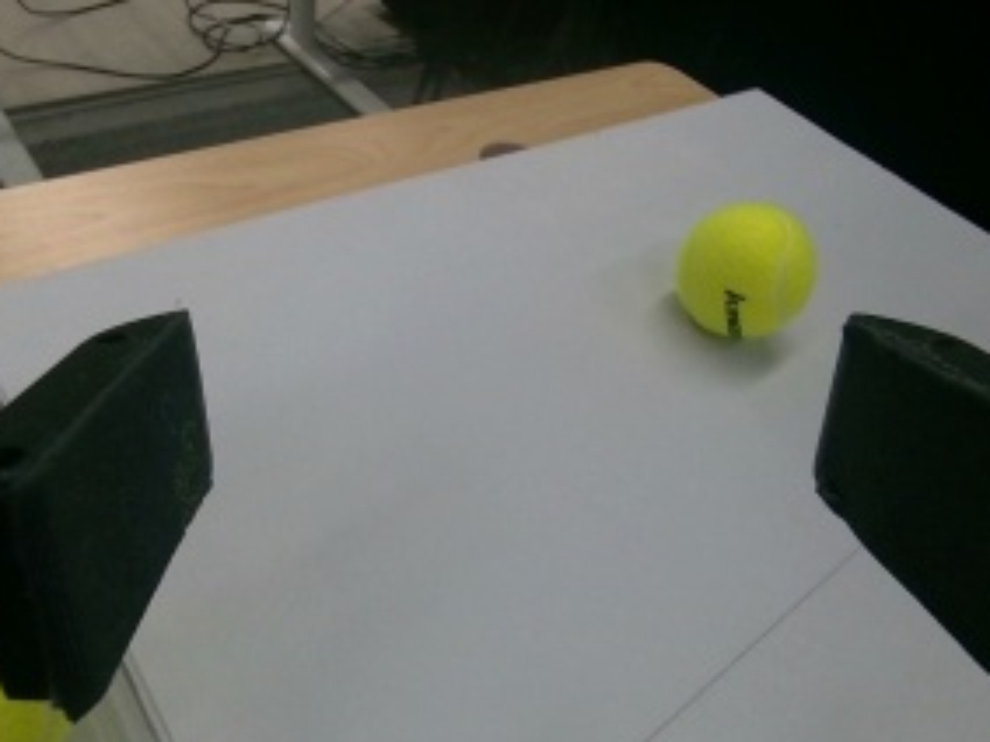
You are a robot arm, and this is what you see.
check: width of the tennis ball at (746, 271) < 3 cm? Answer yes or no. No
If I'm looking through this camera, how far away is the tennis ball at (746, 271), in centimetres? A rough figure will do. 35 cm
